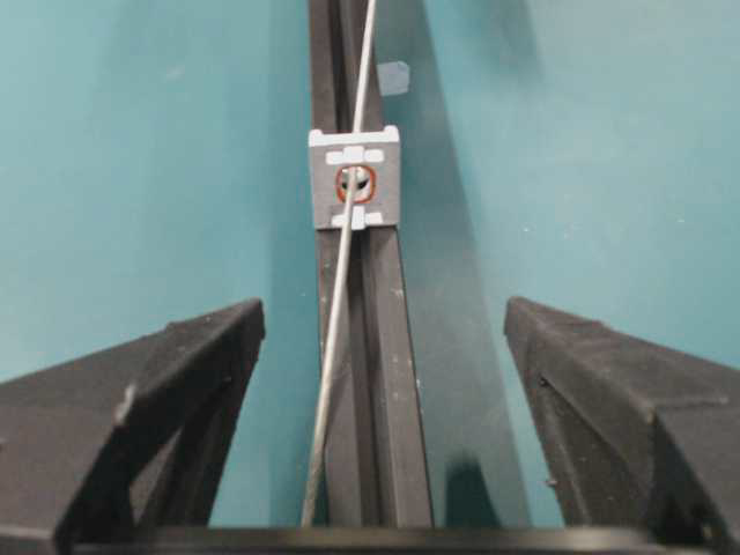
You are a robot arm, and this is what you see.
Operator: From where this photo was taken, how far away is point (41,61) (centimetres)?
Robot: 27.2 cm
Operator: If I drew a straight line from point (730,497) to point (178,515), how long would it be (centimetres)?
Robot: 7.9 cm
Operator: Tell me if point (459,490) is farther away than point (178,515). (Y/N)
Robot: Y
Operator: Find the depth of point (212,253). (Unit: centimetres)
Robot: 22.0 cm
